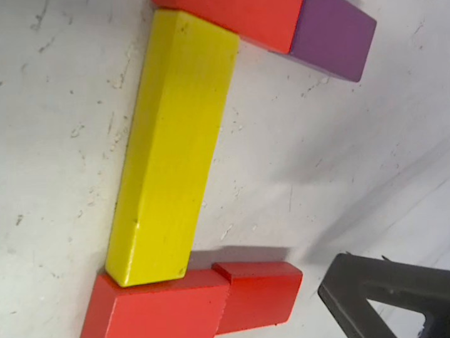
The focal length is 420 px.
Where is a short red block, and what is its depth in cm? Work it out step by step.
Position in the image: (266, 285)
Endpoints: (256, 262), (261, 326)
Apparent span = sqrt((261 - 256)**2 + (326 - 262)**2) = 64 px
Physical span ~ 3.3 cm
Distance = focal length * physical span / apparent span = 420 * 3.3 / 64 = 21.7 cm
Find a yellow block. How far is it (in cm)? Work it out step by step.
Position in the image: (191, 47)
Endpoints: (142, 283), (199, 18)
Apparent span = sqrt((199 - 142)**2 + (283 - 18)**2) = 271 px
Physical span ~ 8.9 cm
Distance = focal length * physical span / apparent span = 420 * 8.9 / 271 = 13.8 cm
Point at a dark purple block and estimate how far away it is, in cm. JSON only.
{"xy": [333, 37], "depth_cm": 18.6}
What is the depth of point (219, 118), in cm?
15.5
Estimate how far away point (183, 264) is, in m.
0.167
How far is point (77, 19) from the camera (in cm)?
12.5
